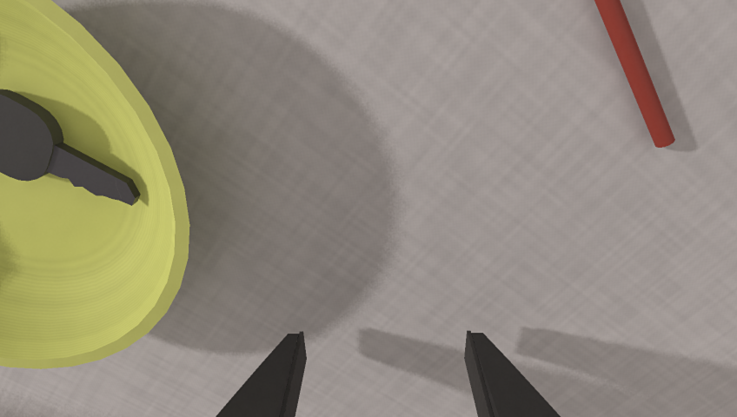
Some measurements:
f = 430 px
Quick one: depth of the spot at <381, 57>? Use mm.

93 mm

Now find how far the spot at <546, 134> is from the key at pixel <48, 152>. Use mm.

113 mm

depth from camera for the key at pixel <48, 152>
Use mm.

95 mm

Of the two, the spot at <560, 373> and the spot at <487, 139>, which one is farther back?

the spot at <560, 373>

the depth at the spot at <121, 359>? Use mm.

132 mm

